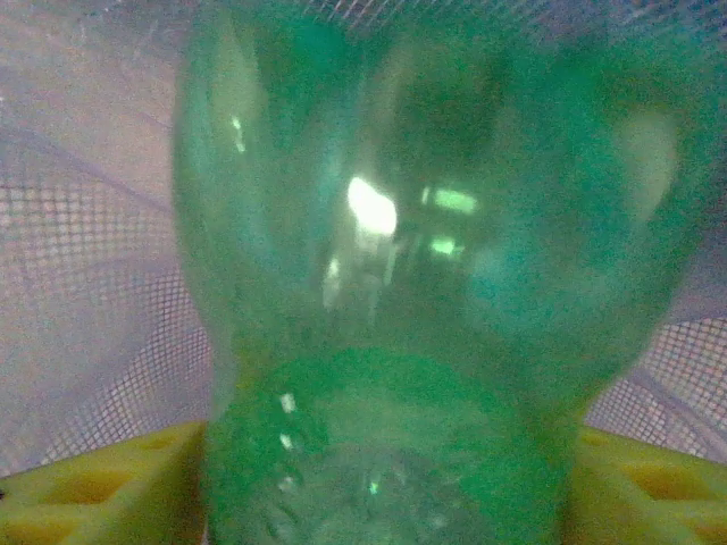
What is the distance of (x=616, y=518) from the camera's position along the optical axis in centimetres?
6.3

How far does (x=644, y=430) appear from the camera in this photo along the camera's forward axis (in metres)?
0.166

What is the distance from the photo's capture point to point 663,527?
5.4 centimetres

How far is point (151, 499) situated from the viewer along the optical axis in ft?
0.218

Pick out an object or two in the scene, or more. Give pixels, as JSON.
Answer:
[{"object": "green bottle", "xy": [420, 262]}]

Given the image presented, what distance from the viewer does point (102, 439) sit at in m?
0.150

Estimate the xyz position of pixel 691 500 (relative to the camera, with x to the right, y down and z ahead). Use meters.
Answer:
(0.045, 0.031, 0.060)

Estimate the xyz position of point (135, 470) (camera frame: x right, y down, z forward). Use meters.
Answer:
(-0.036, 0.030, 0.069)

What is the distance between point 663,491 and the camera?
0.232 feet

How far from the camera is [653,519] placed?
0.056 m

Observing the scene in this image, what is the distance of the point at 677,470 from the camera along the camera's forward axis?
0.228 feet
